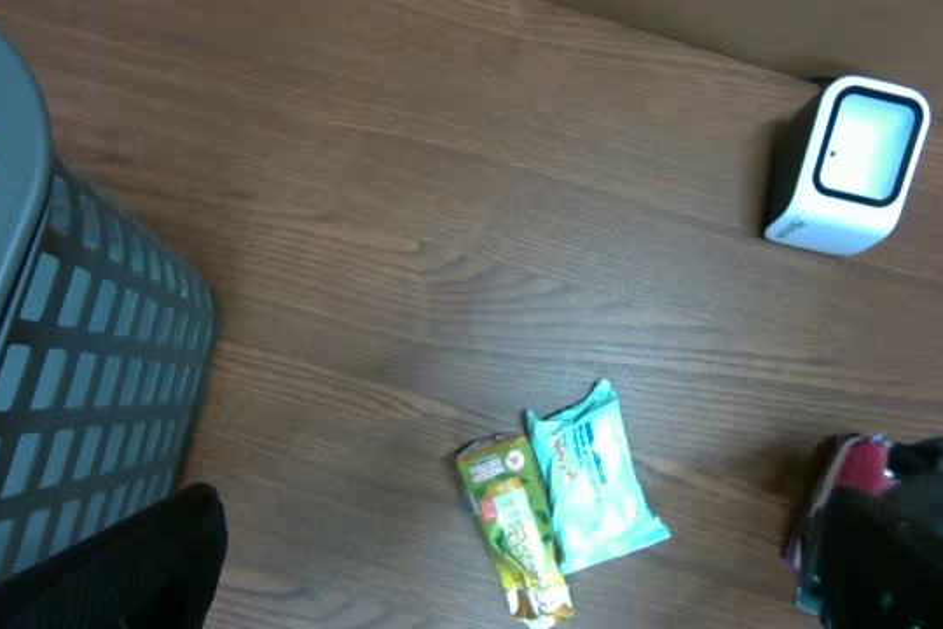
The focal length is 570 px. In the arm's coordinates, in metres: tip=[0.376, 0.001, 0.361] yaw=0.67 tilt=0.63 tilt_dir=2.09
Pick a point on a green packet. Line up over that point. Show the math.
Green packet: at (496, 462)
Where the gripper would land: (461, 435)
Gap right in the picture ≈ 0.026 m
Gap up in the picture ≈ -0.018 m
Picture right, in the arm's axes = (cos(yaw), sin(yaw)) = (cos(0.67), sin(0.67)) = (0.784, 0.621)
Picture up, in the arm's axes = (-sin(yaw), cos(yaw)) = (-0.621, 0.784)
Move = gap right × picture right + gap up × picture up = 0.026 × (0.784, 0.621) + (-0.018) × (-0.621, 0.784) = (0.032, 0.002) m
New position = tip + move = (0.376, 0.001) + (0.032, 0.002) = (0.408, 0.003) m
Distance to move = √(0.032² + 0.002²) = 0.032 m
Lined up already (within 0.02 m)? 0.032 ≥ 0.02, so no
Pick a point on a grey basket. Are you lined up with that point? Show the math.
Grey basket: at (81, 304)
Where the gripper would land: (461, 435)
Gap right in the picture ≈ -0.173 m
Gap up in the picture ≈ 0.063 m
Picture right, in the arm's axes = (cos(yaw), sin(yaw)) = (cos(0.67), sin(0.67)) = (0.784, 0.621)
Picture up, in the arm's axes = (-sin(yaw), cos(yaw)) = (-0.621, 0.784)
Move = gap right × picture right + gap up × picture up = -0.173 × (0.784, 0.621) + 0.063 × (-0.621, 0.784) = (-0.175, -0.058) m
New position = tip + move = (0.376, 0.001) + (-0.175, -0.058) = (0.201, -0.057) m
Distance to move = √((-0.175)² + (-0.058)²) = 0.184 m
Lined up (within 0.02 m)? 0.184 ≥ 0.02, so no
